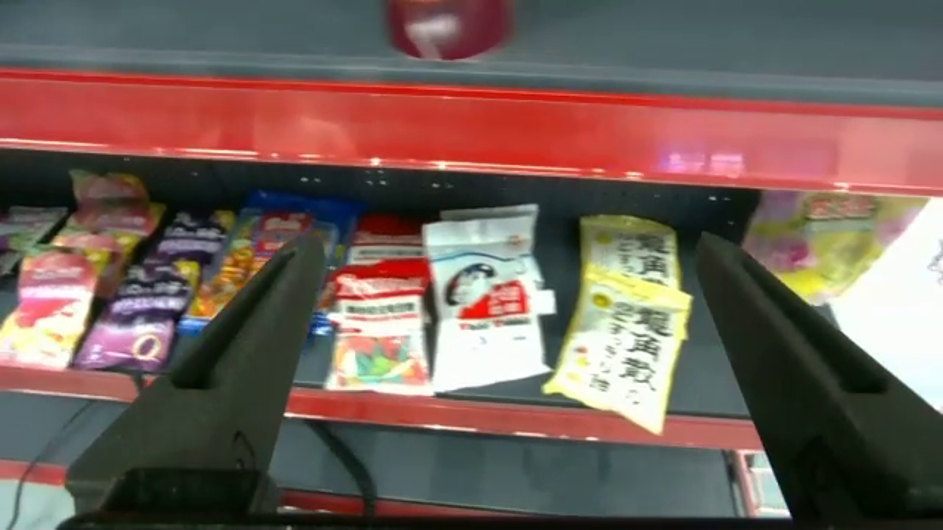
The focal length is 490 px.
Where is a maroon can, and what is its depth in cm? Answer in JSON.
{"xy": [444, 30], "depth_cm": 21.8}
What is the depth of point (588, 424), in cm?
56.9
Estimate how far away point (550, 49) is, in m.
0.248
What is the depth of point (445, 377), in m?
0.580
